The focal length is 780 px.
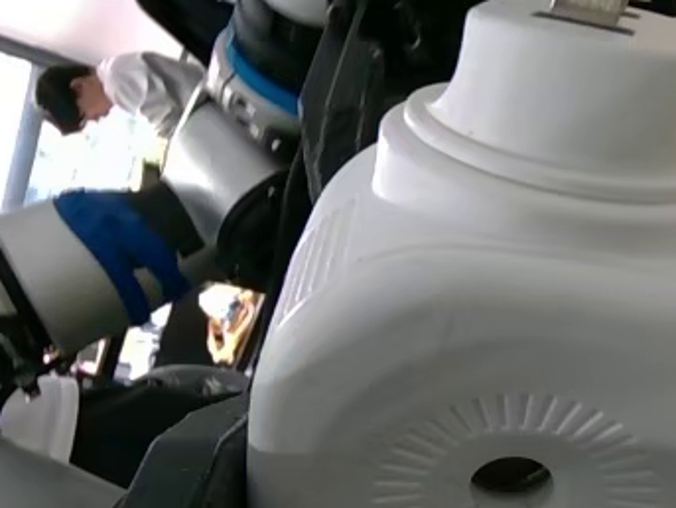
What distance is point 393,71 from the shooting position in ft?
0.617

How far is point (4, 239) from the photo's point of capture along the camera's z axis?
0.314m

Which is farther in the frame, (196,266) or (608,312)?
(196,266)

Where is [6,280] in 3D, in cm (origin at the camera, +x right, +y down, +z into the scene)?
(-12.6, 1.1, 31.1)

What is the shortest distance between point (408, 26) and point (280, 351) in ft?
0.414

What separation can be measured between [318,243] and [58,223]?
0.259 meters

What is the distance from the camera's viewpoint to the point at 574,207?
0.227 feet

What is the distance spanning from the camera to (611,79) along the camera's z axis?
0.219 ft

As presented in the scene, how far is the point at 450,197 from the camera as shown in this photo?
0.239 feet

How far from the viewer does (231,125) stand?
314 mm

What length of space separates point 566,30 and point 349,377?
0.037 m

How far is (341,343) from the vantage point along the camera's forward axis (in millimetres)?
70

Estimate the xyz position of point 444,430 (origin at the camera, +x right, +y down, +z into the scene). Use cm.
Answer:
(1.1, 1.7, 7.5)

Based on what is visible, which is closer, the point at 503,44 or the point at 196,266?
the point at 503,44

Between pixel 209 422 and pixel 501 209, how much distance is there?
0.041 meters

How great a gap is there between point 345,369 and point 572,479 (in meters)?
0.027

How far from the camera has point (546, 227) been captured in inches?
2.74

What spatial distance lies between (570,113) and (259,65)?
0.755ft

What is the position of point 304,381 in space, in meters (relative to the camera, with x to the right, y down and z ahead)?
(-0.003, 0.012, 0.072)

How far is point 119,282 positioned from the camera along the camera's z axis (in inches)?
12.54
